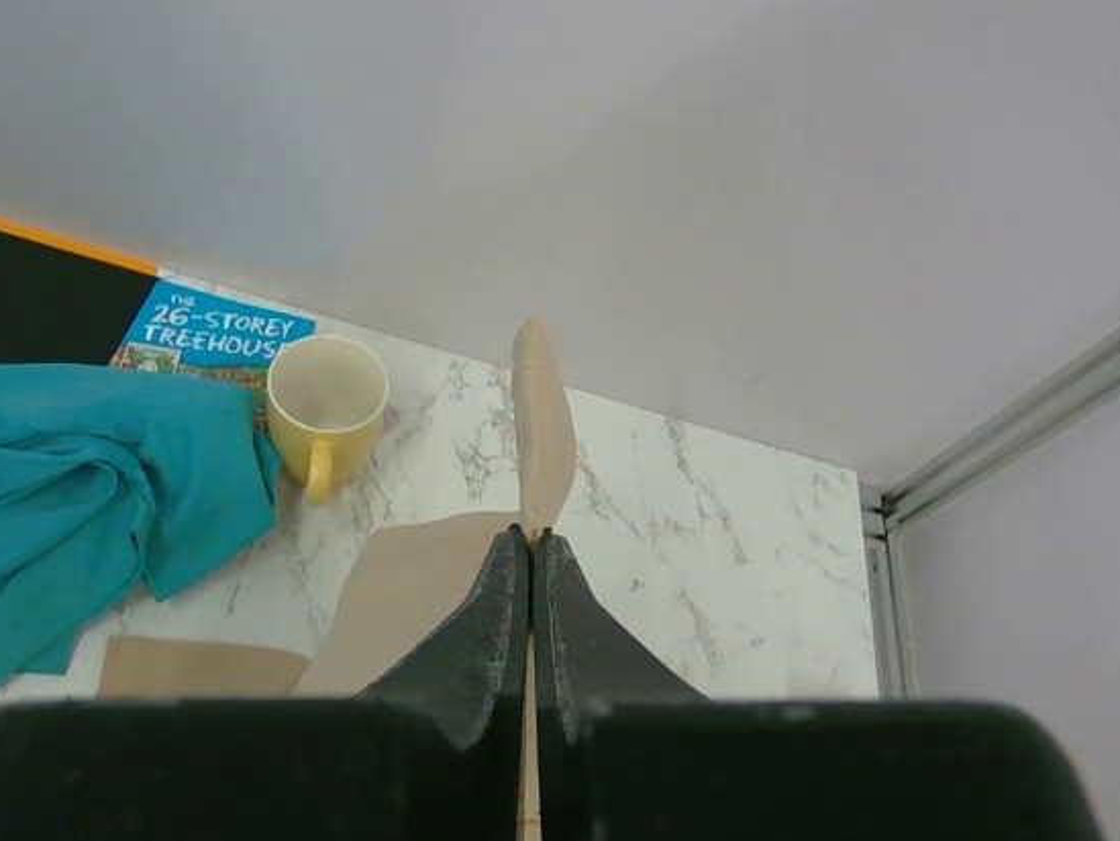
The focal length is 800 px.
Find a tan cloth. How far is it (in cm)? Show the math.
Location: (141, 668)
Endpoints: (103, 666), (307, 666)
Size in the image = 307 - 103 = 204 px
Physical size ≈ 12.6 cm
Distance = focal length * physical size / size in the image = 800 * 12.6 / 204 = 49.4 cm
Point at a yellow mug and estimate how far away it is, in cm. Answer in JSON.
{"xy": [327, 382], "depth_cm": 57.0}
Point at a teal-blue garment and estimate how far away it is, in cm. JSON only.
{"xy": [68, 484], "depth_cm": 50.1}
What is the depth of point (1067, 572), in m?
0.597
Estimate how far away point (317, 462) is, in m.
0.515
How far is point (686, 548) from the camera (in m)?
0.678
